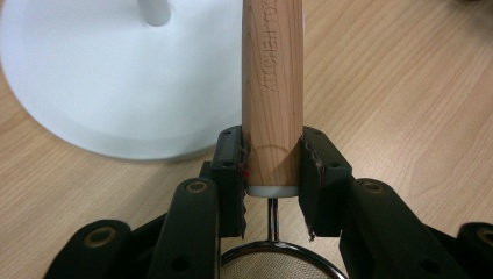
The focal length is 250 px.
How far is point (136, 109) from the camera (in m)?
0.164
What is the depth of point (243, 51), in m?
0.101
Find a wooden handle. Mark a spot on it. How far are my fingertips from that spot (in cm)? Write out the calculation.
Where the fingertips would meet: at (269, 144), depth ≈ 11.2 cm
Wooden handle: at (272, 16), depth ≈ 9.3 cm
Forward = object depth − fingertip depth = 9.3 − 11.2 = -1.9 cm
Right of the fingertips ≈ 0.0 cm
Down from the fingertips ≈ -4.8 cm
Total distance = √(forward² + right² + down²) = √((-1.9)² + 0.0² + (-4.8)²) = 5.2 cm
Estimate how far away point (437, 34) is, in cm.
20.2
